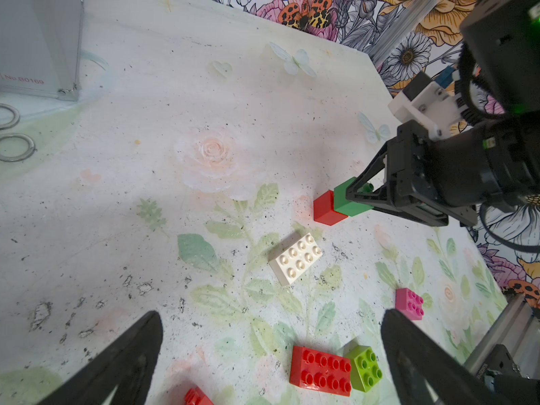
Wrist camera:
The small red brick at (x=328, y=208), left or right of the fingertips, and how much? right by 0.073 meters
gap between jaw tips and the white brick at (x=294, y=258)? 0.179 meters
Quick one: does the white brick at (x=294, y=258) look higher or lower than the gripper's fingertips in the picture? higher
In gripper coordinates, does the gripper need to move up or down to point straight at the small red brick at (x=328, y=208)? down
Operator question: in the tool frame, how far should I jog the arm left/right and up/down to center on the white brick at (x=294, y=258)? right by 0.023 meters, down by 0.097 meters
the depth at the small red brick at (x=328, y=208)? 0.313 meters
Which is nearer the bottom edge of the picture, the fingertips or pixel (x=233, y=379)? pixel (x=233, y=379)
